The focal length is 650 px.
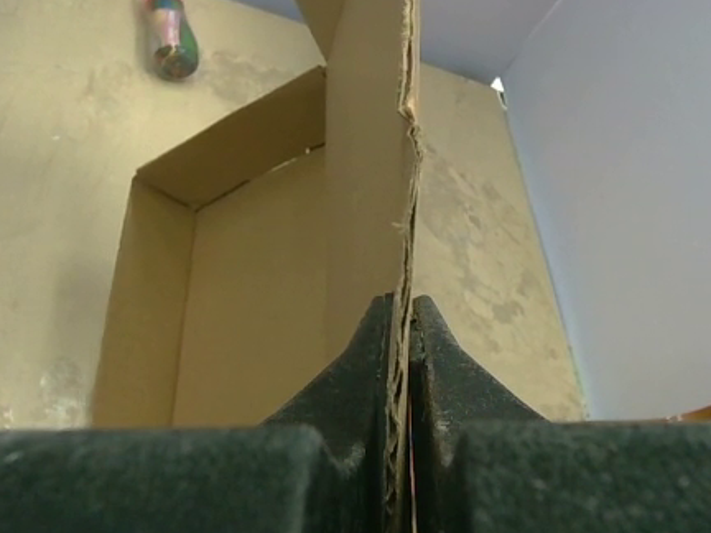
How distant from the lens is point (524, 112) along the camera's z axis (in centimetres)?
91.8

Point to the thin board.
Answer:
(361, 132)

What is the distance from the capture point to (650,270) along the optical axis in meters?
0.67

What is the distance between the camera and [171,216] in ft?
1.66

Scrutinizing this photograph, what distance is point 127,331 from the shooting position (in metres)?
0.44

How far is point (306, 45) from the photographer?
2.719 feet

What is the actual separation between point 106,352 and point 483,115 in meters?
0.66

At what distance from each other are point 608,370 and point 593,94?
0.35 meters

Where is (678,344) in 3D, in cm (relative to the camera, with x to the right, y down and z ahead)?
(32.1, 7.8, 61.9)

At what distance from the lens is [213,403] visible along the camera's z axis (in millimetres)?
429

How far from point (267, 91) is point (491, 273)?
0.34m

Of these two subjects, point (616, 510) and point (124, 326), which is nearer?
point (616, 510)

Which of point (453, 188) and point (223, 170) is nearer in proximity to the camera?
point (223, 170)

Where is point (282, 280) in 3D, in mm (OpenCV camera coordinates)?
(-47, 9, 426)

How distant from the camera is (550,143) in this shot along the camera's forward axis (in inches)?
33.51

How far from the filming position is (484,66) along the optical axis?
0.98 metres

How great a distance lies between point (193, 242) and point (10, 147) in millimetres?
211

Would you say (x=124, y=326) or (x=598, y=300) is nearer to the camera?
(x=124, y=326)
